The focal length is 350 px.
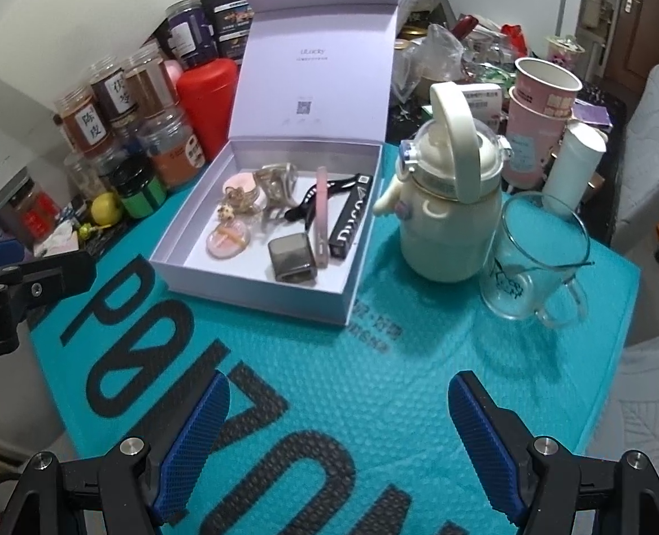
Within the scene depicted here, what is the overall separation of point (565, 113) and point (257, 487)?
0.518 metres

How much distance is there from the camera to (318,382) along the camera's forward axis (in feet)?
1.024

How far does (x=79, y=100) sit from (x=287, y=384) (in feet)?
1.583

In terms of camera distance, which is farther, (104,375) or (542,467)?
(104,375)

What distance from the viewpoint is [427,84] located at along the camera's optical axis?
1.660ft

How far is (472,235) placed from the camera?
0.283 metres

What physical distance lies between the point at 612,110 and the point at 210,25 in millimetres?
899

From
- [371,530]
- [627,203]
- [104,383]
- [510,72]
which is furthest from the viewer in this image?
[510,72]

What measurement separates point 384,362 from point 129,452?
27.2 cm

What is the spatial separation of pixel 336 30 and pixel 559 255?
0.407 meters

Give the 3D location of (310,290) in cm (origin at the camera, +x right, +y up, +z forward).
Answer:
(-1.6, -2.0, 30.6)

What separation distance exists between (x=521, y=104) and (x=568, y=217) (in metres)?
0.168

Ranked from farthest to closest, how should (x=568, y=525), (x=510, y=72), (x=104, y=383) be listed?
(x=510, y=72) → (x=104, y=383) → (x=568, y=525)

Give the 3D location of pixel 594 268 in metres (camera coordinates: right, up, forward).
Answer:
(0.322, 0.002, 0.334)

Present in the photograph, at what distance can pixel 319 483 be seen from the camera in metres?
0.257

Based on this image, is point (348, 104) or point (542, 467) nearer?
point (542, 467)

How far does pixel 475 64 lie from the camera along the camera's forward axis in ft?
1.574

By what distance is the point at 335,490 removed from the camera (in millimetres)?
252

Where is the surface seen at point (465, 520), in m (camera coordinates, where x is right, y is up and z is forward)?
(0.113, -0.212, 0.219)

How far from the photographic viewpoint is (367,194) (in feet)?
1.365

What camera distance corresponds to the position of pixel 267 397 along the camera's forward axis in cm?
30.9

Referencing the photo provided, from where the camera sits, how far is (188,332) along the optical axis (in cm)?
35.8

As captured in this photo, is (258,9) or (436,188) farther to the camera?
(258,9)
